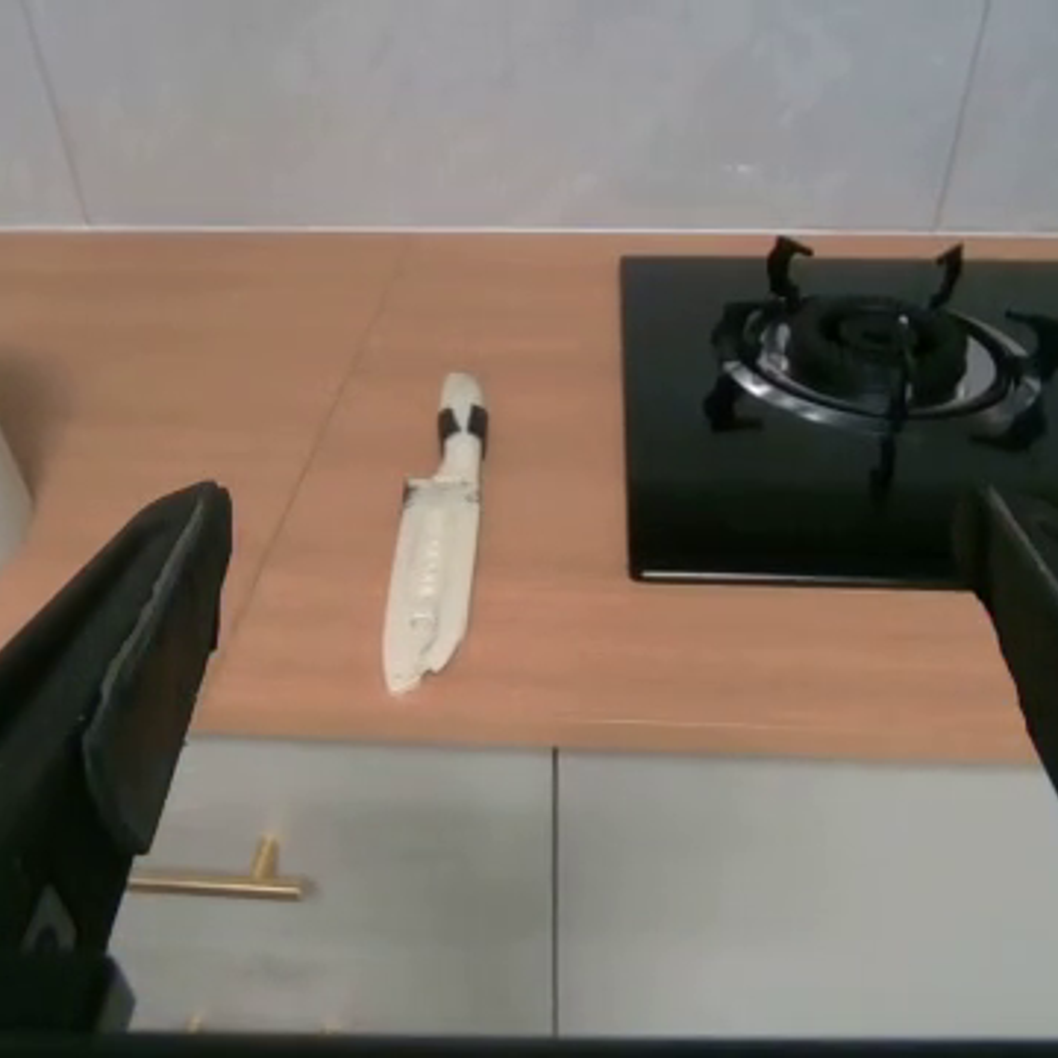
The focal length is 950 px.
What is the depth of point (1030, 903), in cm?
53.0
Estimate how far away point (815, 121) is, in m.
0.80
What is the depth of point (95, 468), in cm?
55.6
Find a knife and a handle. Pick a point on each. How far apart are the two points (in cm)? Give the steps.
Knife: at (436, 545), depth ≈ 47.7 cm
Handle: at (183, 883), depth ≈ 49.3 cm
Gap in the image plane ≈ 22.1 cm
Depth gap = 49.3 - 47.7 = 1.6 cm
Straight-line distance = √(gap in the image plane² + depth gap²) = √(22.1² + 1.6²) = 22.2 cm
